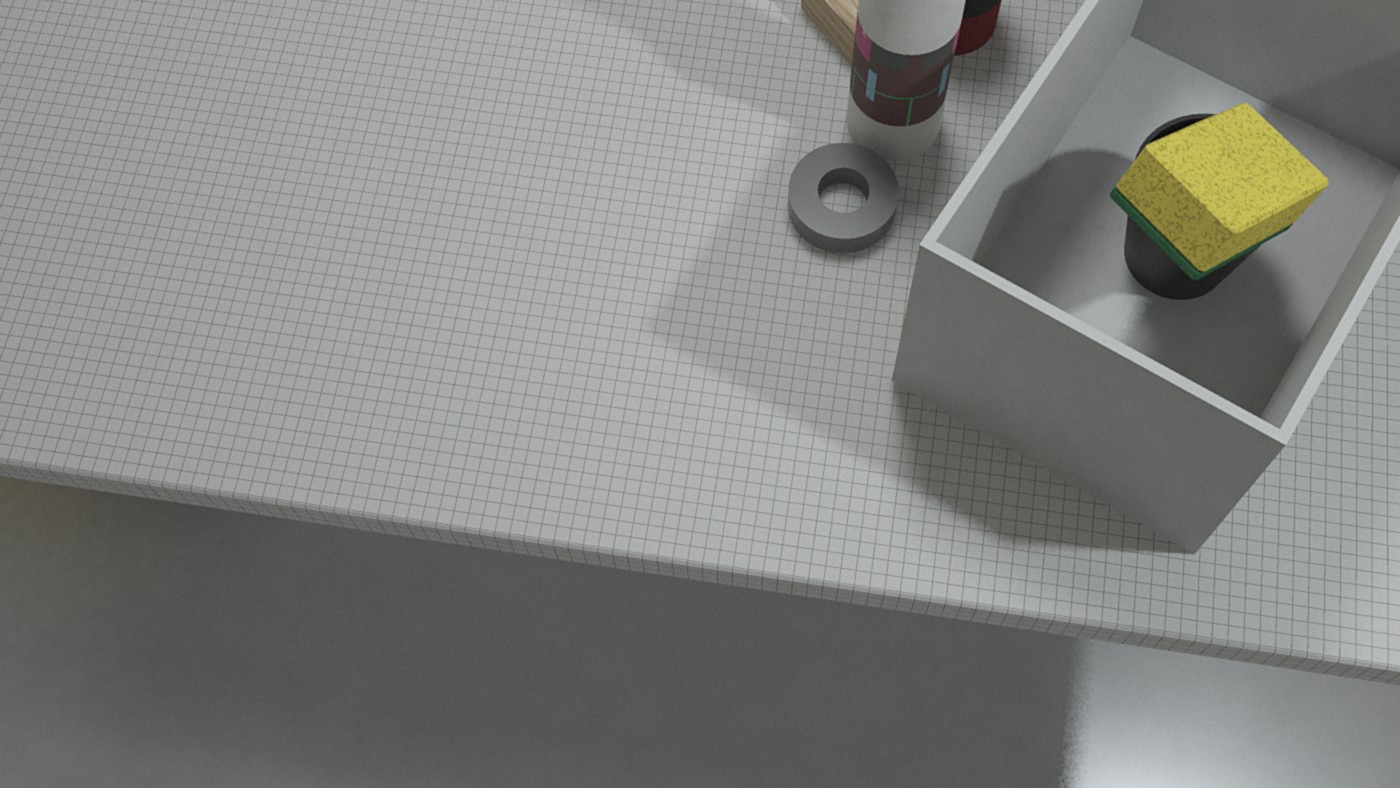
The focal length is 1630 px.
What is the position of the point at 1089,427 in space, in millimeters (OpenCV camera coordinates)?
(209, 18, 876)

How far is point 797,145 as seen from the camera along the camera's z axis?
1.04 meters

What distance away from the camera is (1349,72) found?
0.98 m

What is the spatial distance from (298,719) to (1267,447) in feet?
3.34

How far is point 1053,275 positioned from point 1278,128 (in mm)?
182

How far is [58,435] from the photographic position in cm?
97.6

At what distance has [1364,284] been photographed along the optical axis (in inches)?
31.72

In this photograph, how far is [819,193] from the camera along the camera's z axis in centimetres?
102.7

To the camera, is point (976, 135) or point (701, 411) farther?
point (976, 135)

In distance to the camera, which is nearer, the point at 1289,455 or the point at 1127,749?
the point at 1289,455

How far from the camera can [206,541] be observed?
62.68 inches

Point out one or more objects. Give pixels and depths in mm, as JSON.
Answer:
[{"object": "sponge", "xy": [1218, 189], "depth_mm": 839}]

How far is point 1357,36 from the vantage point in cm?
95.1

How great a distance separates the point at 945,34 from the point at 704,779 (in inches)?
31.68

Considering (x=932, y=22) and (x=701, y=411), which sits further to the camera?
(x=701, y=411)

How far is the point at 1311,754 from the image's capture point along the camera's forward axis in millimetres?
1486

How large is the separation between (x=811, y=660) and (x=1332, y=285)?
68.5 cm

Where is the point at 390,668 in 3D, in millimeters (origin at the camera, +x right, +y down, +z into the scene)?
(-291, 258, 1538)
